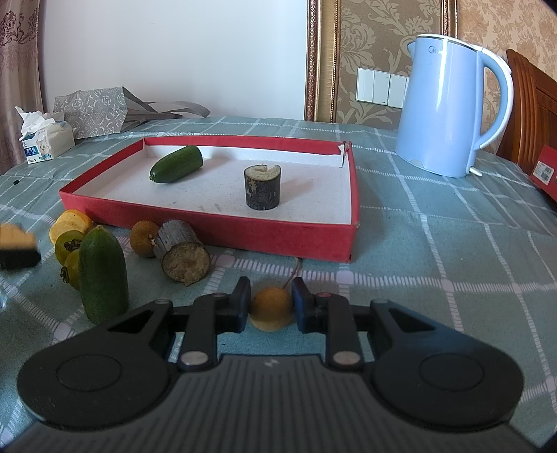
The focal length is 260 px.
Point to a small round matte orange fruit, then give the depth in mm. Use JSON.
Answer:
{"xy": [271, 308], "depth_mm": 136}

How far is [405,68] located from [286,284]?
2.161 ft

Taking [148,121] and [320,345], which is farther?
[148,121]

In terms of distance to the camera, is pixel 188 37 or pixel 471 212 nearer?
pixel 471 212

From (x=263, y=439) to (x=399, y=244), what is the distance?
0.700ft

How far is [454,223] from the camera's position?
0.238 meters

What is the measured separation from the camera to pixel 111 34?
0.648 m

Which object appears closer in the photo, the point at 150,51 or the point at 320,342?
the point at 320,342

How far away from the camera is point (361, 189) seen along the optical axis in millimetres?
299

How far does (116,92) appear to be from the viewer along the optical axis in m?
0.483

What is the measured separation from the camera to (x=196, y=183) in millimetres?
298

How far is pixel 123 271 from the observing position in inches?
5.40

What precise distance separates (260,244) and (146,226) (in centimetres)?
9.3

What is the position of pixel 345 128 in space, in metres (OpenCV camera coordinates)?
(0.169, -0.208, 0.542)

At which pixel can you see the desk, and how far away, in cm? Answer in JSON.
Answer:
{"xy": [435, 251], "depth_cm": 20.2}

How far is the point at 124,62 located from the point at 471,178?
1086 mm

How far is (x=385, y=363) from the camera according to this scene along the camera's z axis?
0.052 metres

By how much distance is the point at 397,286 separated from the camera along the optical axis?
0.562ft

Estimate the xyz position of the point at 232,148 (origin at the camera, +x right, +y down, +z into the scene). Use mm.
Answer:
(-54, -101, 355)
